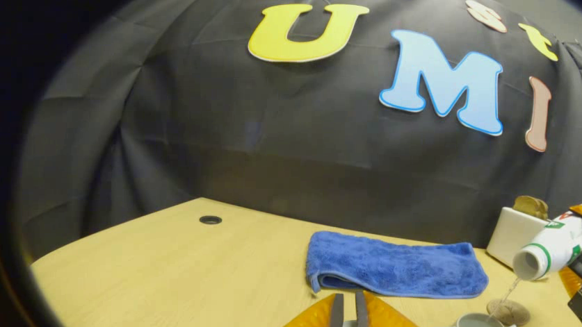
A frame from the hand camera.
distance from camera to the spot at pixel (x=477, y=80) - 507 mm.
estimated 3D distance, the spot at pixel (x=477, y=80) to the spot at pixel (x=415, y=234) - 642 mm.
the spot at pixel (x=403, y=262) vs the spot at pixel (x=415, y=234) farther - The spot at pixel (x=415, y=234).
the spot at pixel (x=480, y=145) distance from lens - 516 mm.
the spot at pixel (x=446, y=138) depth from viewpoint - 553 mm.
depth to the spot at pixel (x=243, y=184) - 741 mm.
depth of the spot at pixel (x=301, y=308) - 246 mm.
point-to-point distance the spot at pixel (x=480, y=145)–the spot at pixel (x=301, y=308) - 708 mm.
